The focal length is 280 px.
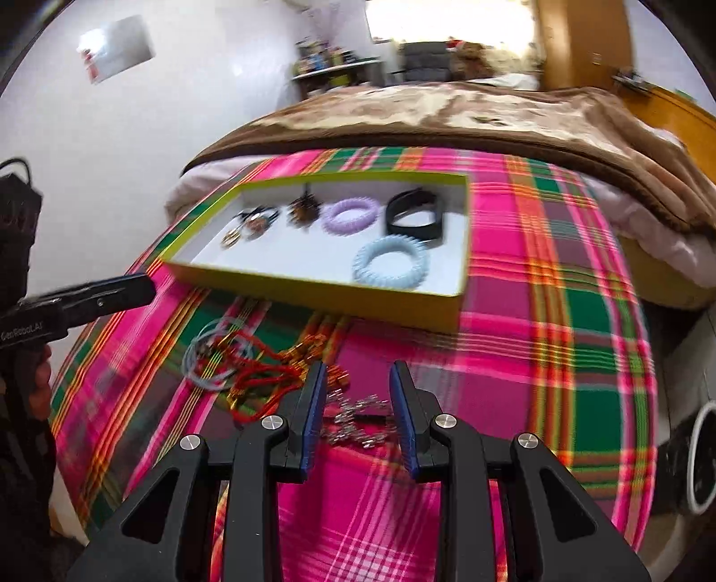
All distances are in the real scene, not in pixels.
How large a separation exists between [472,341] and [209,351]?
177 mm

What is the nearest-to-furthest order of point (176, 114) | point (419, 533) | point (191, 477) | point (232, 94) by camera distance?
point (191, 477)
point (419, 533)
point (176, 114)
point (232, 94)

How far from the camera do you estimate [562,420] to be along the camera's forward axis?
4.11 inches

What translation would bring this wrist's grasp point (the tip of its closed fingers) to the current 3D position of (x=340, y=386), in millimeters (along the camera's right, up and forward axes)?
(-10, -9, 14)

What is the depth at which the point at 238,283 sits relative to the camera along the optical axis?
195 millimetres

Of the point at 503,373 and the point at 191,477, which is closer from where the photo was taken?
the point at 191,477

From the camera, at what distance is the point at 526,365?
0.131 meters

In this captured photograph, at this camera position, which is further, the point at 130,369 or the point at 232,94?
the point at 232,94

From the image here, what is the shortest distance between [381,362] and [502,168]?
0.286 meters

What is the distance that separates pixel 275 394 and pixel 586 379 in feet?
0.604

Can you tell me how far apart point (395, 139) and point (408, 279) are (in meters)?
0.417

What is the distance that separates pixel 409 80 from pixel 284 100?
1085mm

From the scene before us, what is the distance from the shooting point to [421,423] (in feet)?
0.255

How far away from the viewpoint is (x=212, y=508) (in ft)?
0.176

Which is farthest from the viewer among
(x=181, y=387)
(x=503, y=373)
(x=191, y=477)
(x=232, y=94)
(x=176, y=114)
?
(x=232, y=94)

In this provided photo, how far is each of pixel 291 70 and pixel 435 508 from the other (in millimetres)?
2821

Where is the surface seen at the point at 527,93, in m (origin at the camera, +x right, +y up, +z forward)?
(1.051, 1.272, 1.074)

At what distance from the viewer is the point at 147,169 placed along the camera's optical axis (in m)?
1.038

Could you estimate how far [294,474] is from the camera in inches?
2.51

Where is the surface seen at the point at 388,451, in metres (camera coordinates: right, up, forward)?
(0.016, -0.073, 0.119)

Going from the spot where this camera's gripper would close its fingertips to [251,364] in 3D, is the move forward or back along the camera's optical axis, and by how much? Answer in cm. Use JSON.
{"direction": "forward", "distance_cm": 3.0}

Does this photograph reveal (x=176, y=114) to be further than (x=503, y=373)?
Yes

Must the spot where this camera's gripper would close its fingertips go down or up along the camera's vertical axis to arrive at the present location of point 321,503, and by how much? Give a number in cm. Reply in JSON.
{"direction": "down", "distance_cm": 6.1}

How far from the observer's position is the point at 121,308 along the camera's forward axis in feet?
0.387

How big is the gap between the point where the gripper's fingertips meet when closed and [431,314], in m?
0.052

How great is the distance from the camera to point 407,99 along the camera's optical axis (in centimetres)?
90.0

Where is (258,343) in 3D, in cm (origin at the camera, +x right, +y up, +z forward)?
(-6.0, -2.6, 16.2)
